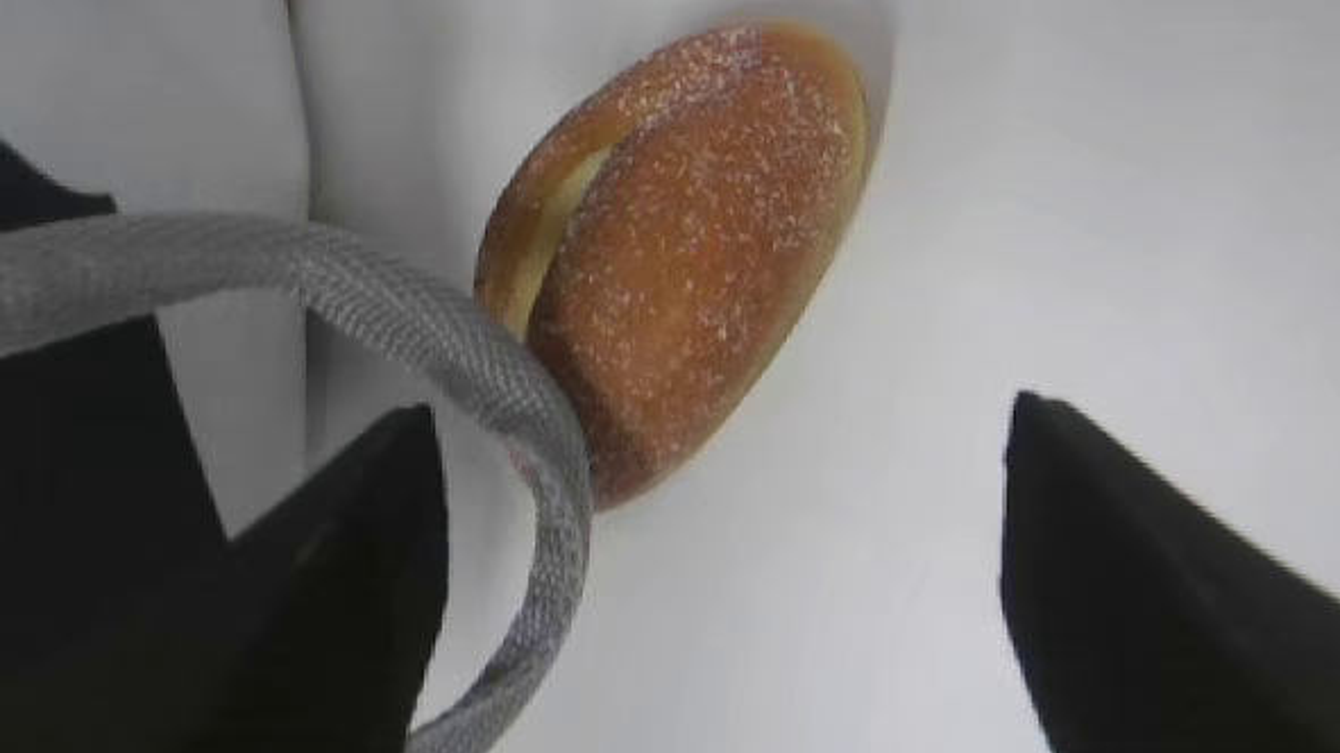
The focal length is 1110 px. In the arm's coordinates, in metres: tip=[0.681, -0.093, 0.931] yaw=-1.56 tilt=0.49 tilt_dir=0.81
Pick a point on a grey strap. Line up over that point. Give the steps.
Grey strap: at (434, 334)
Spot straight below the gripper: (931, 300)
Error right in the image: about -0.065 m
Error up in the image: about 0.006 m, ignoring height (the point only appears below the landing spot because of the viewpoint)
Image right, in the arm's axes = (cos(yaw), sin(yaw)) = (cos(-1.56), sin(-1.56)) = (0.011, -1.000)
Image up, in the arm's axes = (-sin(yaw), cos(yaw)) = (1.000, 0.011)
Move = error right * image right + error up * image up = -0.065 * (0.011, -1.000) + 0.006 * (1.000, 0.011) = (0.005, 0.065) m
Goal = tip + move = (0.681, -0.093) + (0.005, 0.065) = (0.686, -0.028) m
Distance to move = sqrt(0.005^2 + 0.065^2) = 0.065 m
Already lined up (within 0.02 m)? 0.065 >= 0.02, so no
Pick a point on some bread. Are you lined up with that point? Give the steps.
Bread: at (692, 246)
Spot straight below the gripper: (931, 300)
Error right in the image: about -0.035 m
Error up in the image: about 0.017 m
Image right, in the arm's axes = (cos(yaw), sin(yaw)) = (cos(-1.56), sin(-1.56)) = (0.011, -1.000)
Image up, in the arm's axes = (-sin(yaw), cos(yaw)) = (1.000, 0.011)
Move = error right * image right + error up * image up = -0.035 * (0.011, -1.000) + 0.017 * (1.000, 0.011) = (0.017, 0.035) m
Goal = tip + move = (0.681, -0.093) + (0.017, 0.035) = (0.698, -0.058) m
Distance to move = sqrt(0.017^2 + 0.035^2) = 0.039 m
Lined up (within 0.02 m)? 0.039 >= 0.02, so no
